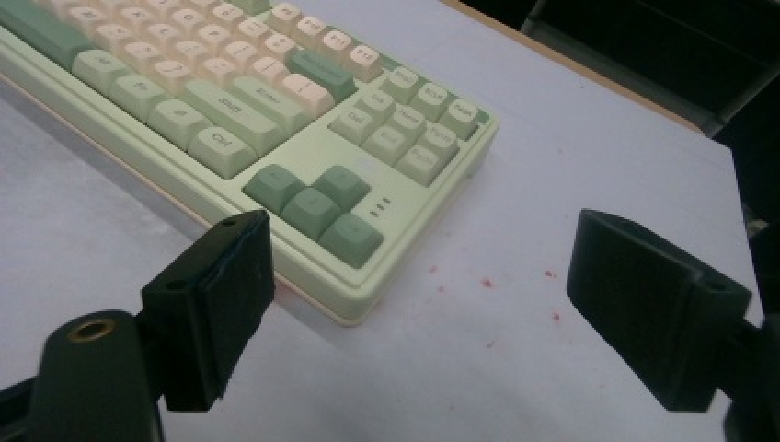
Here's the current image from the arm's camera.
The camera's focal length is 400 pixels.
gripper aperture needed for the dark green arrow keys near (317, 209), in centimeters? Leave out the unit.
1.6
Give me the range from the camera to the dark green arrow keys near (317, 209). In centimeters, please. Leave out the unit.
15.4
